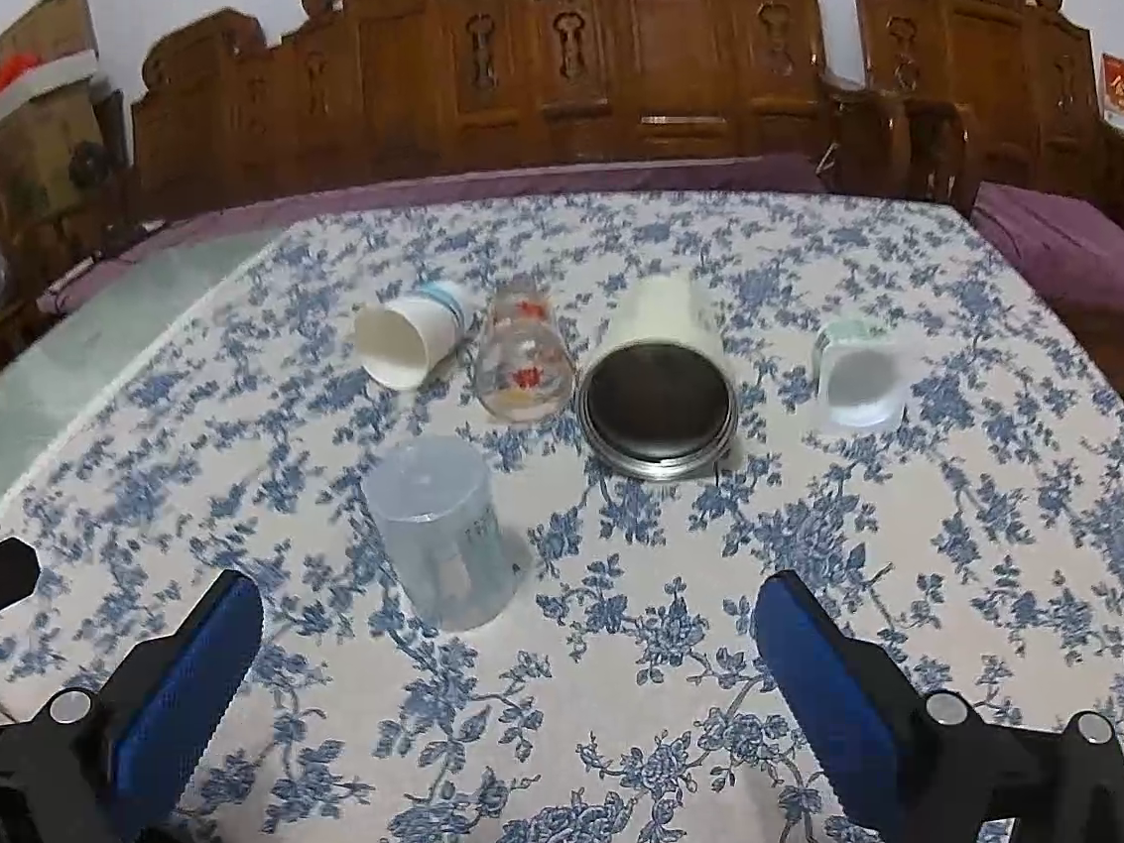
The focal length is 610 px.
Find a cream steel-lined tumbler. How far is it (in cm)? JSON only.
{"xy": [662, 376], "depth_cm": 35.6}
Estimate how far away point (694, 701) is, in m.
0.24
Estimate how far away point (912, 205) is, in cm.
66.2
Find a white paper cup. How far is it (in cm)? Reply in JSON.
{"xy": [409, 338], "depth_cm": 45.3}
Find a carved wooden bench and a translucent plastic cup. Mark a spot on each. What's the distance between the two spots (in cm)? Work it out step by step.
Carved wooden bench: pixel (612, 68), depth ≈ 126.5 cm
Translucent plastic cup: pixel (443, 530), depth ≈ 25.2 cm
Difference across the image ≈ 89.3 cm
Depth difference = 126.5 - 25.2 = 101.3 cm
Total distance = sqrt(difference across the image^2 + depth difference^2) = sqrt(89.3^2 + 101.3^2) = 135.0 cm
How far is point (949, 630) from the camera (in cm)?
22.9
